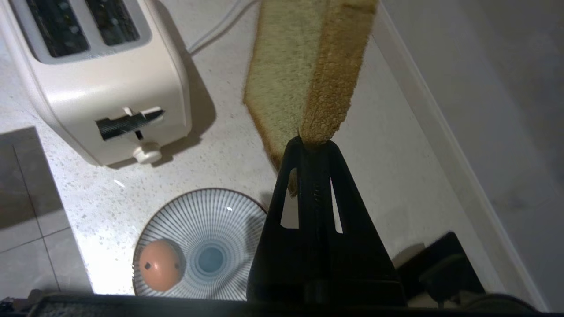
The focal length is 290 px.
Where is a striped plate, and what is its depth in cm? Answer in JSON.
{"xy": [208, 223], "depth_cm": 38.7}
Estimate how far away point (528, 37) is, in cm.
44.0
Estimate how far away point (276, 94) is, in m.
0.16
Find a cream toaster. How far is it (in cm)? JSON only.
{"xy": [94, 54], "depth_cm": 25.5}
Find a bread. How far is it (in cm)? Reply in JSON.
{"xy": [287, 95], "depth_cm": 15.1}
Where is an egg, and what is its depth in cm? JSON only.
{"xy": [159, 262], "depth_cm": 32.6}
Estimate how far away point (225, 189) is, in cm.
38.9
